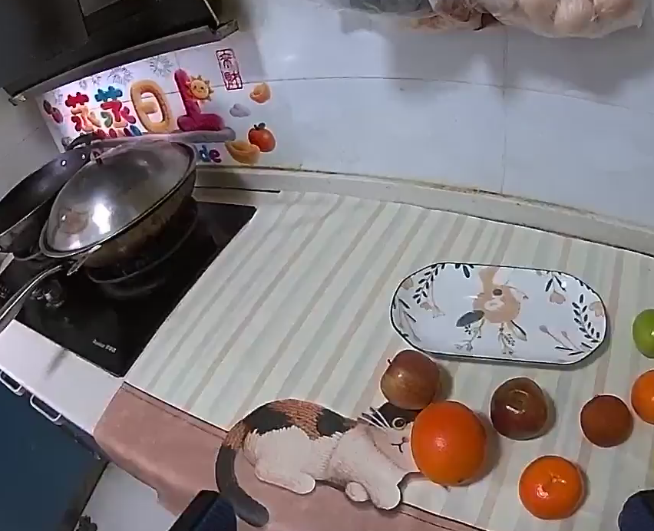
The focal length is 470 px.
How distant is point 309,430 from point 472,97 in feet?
1.63

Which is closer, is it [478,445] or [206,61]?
[478,445]

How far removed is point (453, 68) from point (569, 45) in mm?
166

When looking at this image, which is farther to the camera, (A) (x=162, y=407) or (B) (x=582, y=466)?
(A) (x=162, y=407)

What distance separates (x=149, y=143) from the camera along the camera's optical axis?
848 millimetres

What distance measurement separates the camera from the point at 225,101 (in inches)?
33.58

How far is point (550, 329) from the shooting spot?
0.54 meters

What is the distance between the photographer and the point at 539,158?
0.63 m

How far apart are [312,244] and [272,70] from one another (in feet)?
1.01

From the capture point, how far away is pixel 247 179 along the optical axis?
3.134 feet

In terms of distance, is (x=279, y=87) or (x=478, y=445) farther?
(x=279, y=87)

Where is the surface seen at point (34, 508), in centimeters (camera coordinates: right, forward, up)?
(-98.3, 114.4, -68.1)

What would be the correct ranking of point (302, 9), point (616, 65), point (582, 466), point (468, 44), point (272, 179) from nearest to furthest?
point (582, 466)
point (616, 65)
point (468, 44)
point (302, 9)
point (272, 179)

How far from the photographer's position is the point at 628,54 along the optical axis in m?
0.46

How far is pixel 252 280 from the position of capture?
0.75 m

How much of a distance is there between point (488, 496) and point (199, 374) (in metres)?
0.41

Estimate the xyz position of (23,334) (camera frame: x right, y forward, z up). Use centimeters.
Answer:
(-64.5, 83.4, -10.5)

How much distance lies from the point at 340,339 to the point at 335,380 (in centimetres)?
6.4

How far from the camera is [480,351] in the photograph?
1.788 ft

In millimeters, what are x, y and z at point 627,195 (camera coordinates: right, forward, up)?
(427, 584, 122)

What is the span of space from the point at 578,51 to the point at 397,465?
551 mm

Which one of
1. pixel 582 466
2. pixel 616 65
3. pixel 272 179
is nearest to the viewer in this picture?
pixel 582 466

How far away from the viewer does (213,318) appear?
2.325ft
